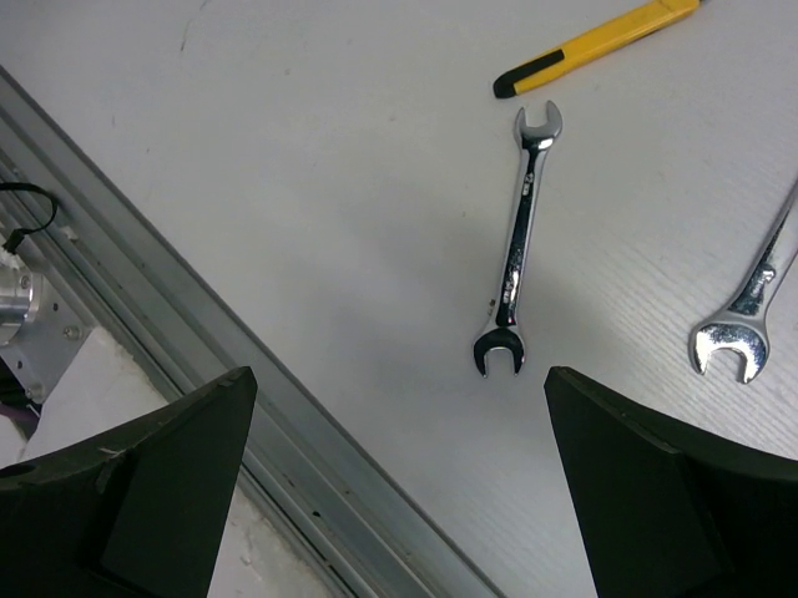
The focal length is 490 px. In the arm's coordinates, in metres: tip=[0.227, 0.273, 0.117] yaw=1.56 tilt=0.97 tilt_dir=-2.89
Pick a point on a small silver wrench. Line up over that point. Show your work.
Small silver wrench: at (736, 329)
Spot straight below the gripper: (485, 361)
Gap right in the image ≈ 0.120 m
Gap up in the image ≈ 0.015 m
Image right, in the arm's axes = (cos(yaw), sin(yaw)) = (cos(1.56), sin(1.56)) = (0.011, 1.000)
Image up, in the arm's axes = (-sin(yaw), cos(yaw)) = (-1.000, 0.011)
Move = gap right · image right + gap up · image up = 0.120 · (0.011, 1.000) + 0.015 · (-1.000, 0.011) = (-0.014, 0.120) m
New position = tip + move = (0.227, 0.273) + (-0.014, 0.120) = (0.213, 0.393) m
Distance to move = √((-0.014)² + 0.120²) = 0.121 m
Lined up before the move (within 0.02 m)? 0.121 ≥ 0.02, so no
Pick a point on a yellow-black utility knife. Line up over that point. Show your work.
Yellow-black utility knife: at (646, 19)
Spot straight below the gripper: (485, 361)
Gap right in the image ≈ 0.088 m
Gap up in the image ≈ 0.173 m
Image right, in the arm's axes = (cos(yaw), sin(yaw)) = (cos(1.56), sin(1.56)) = (0.011, 1.000)
Image up, in the arm's axes = (-sin(yaw), cos(yaw)) = (-1.000, 0.011)
Move = gap right · image right + gap up · image up = 0.088 · (0.011, 1.000) + 0.173 · (-1.000, 0.011) = (-0.172, 0.090) m
New position = tip + move = (0.227, 0.273) + (-0.172, 0.090) = (0.055, 0.363) m
Distance to move = √((-0.172)² + 0.090²) = 0.194 m
Lined up before the move (within 0.02 m)? 0.194 ≥ 0.02, so no
